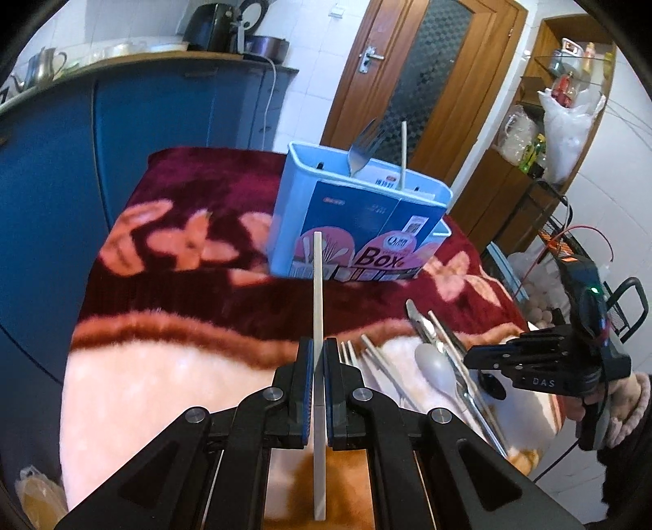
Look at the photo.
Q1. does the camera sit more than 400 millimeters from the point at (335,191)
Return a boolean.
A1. False

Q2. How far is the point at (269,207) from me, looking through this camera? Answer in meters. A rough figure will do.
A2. About 0.31 meters from the camera.

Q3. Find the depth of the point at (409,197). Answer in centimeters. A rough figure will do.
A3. It's about 19 centimeters away.

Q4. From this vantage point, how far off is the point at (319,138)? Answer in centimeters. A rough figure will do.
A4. The camera is 138 centimeters from the point at (319,138).

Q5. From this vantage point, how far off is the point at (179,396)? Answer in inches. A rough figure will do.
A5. Maybe 5 inches.

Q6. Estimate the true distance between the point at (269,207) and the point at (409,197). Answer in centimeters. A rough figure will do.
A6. Around 19 centimeters, point to point.

